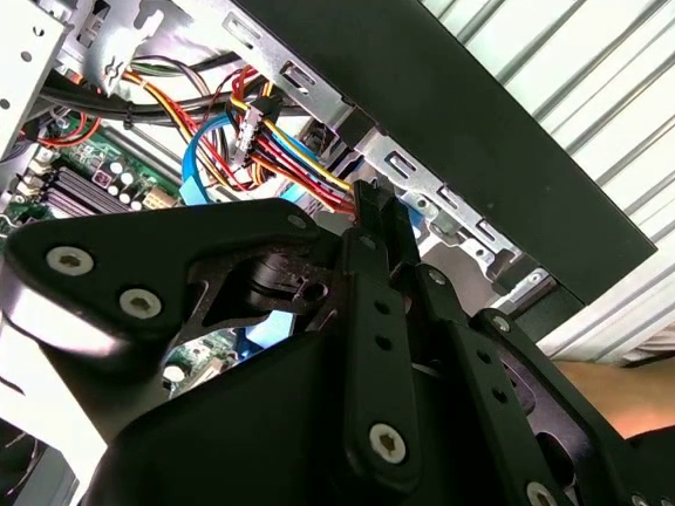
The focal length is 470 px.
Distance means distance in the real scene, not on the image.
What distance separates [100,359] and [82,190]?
0.994ft

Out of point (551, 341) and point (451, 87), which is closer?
point (451, 87)

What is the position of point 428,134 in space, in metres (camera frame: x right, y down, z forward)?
(0.031, -0.041, 0.159)

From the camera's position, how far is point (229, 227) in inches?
3.97

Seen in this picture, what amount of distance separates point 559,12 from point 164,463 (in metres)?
0.34

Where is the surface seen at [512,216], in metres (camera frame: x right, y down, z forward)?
(0.067, -0.014, 0.175)

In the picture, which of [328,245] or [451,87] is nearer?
[328,245]

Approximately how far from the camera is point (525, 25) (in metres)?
0.30

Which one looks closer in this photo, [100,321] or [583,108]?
[100,321]

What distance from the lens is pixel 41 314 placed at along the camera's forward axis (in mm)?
68

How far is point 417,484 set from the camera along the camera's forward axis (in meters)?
0.06

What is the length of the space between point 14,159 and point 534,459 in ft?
1.25

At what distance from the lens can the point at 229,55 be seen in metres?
0.30

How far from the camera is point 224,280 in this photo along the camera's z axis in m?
0.10

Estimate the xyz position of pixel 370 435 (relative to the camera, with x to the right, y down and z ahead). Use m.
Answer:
(0.005, 0.026, 0.065)

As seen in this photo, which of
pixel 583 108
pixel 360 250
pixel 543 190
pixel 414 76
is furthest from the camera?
pixel 583 108

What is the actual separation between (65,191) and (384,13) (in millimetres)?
285

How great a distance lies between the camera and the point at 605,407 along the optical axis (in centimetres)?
42.4

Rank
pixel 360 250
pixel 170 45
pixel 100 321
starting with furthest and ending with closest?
1. pixel 170 45
2. pixel 360 250
3. pixel 100 321

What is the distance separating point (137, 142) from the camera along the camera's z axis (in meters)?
0.33

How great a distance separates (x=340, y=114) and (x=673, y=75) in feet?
0.96

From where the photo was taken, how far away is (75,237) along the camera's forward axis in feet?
0.25

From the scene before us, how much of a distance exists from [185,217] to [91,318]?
34mm
